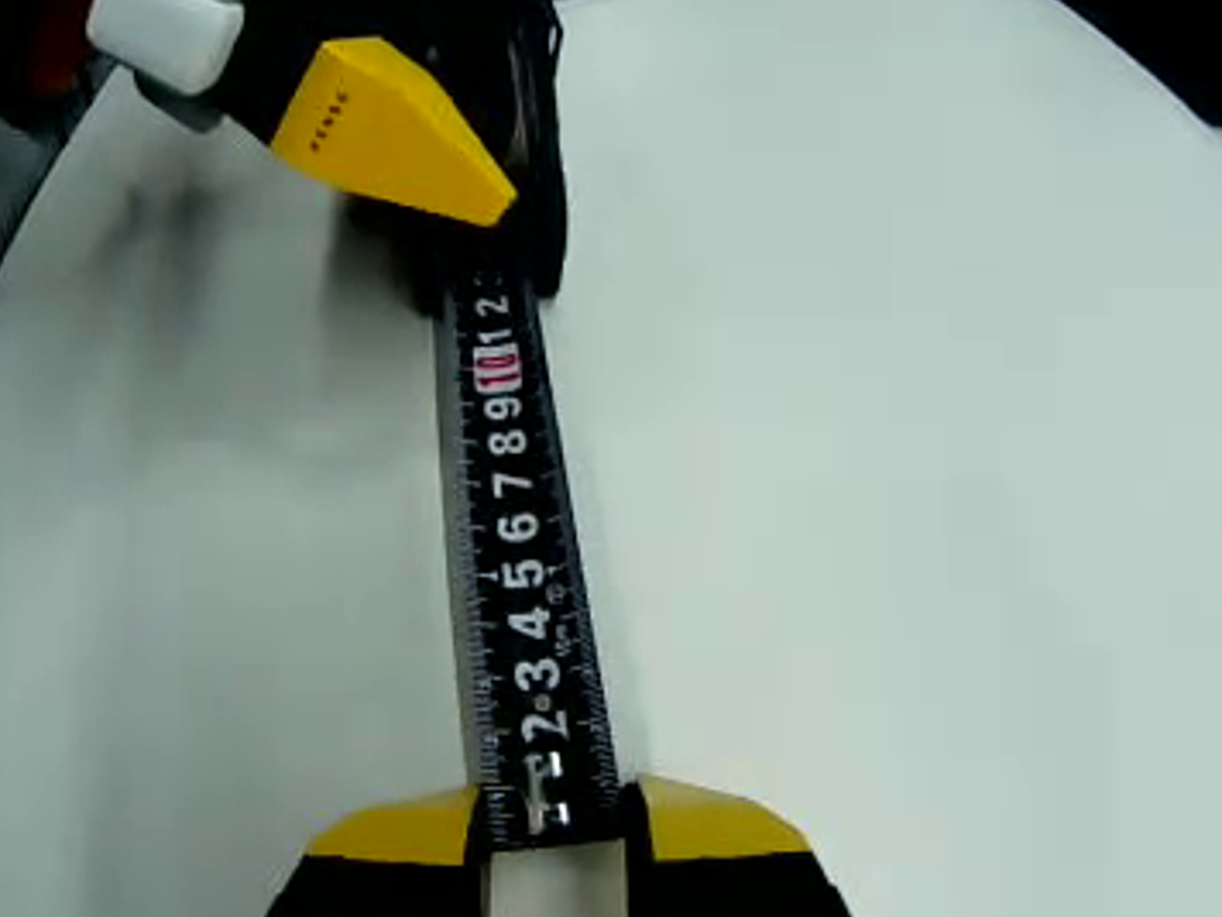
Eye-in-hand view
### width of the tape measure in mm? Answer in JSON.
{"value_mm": 24}

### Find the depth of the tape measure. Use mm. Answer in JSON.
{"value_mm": 119}

